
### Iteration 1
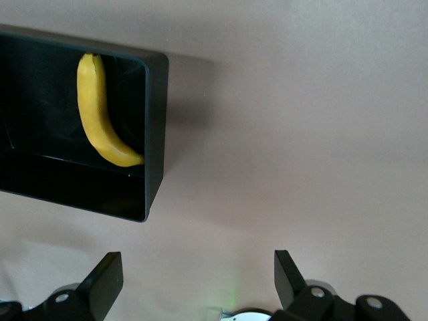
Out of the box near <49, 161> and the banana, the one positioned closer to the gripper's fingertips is the banana.

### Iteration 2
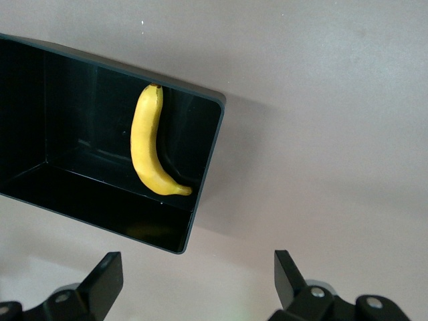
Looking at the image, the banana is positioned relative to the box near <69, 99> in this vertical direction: down.
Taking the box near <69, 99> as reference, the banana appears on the right side in the photo.
